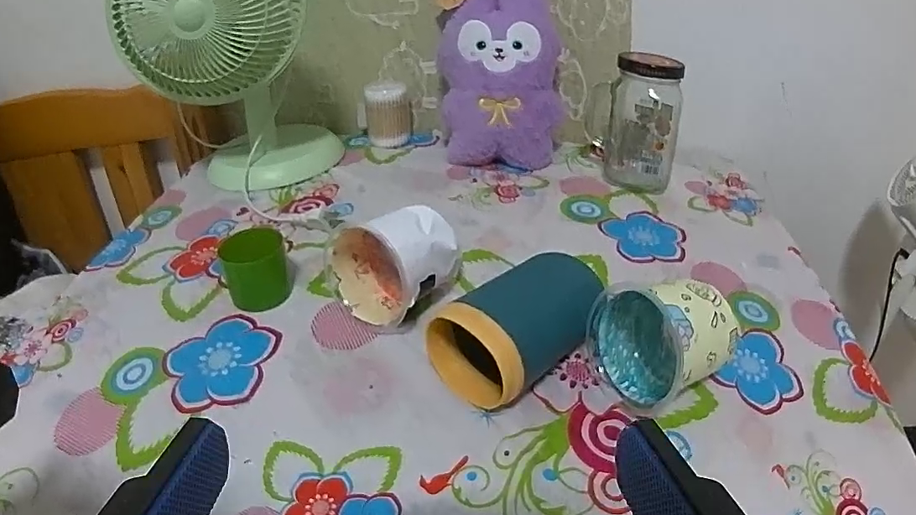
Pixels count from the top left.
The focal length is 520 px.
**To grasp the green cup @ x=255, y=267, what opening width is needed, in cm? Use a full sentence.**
To grasp the green cup @ x=255, y=267, the gripper must open about 5.3 cm.

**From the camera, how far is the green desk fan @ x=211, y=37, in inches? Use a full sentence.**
In this image, the depth of the green desk fan @ x=211, y=37 is roughly 16.7 in.

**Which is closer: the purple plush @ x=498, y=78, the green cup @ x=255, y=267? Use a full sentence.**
Comparing how far the purple plush @ x=498, y=78 and the green cup @ x=255, y=267 are from the camera, the nearer is the green cup.

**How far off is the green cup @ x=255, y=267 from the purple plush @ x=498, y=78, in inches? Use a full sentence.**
Going straight from the purple plush @ x=498, y=78 to the green cup @ x=255, y=267 covers 13.1 in.

